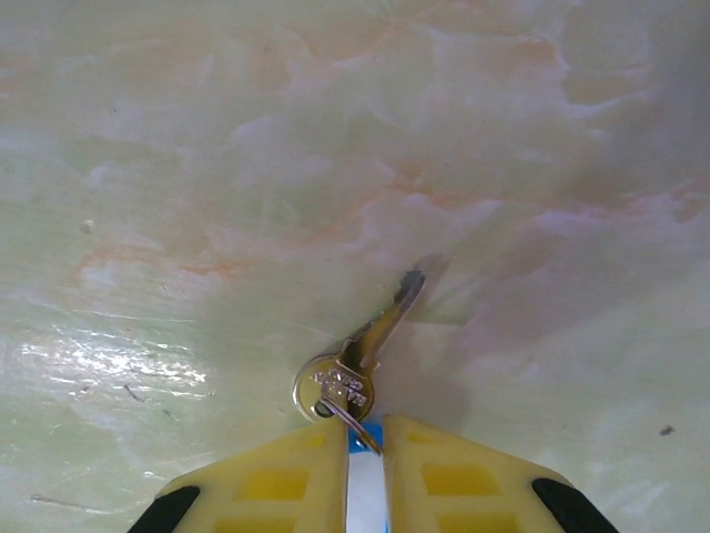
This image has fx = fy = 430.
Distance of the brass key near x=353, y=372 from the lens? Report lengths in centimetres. ~9.8 centimetres.
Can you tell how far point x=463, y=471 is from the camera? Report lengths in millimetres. ~72 millimetres.
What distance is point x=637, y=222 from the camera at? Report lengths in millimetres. ~99 millimetres.
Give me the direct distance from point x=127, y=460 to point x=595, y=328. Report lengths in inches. ~4.5 inches.
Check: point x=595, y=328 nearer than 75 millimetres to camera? No.
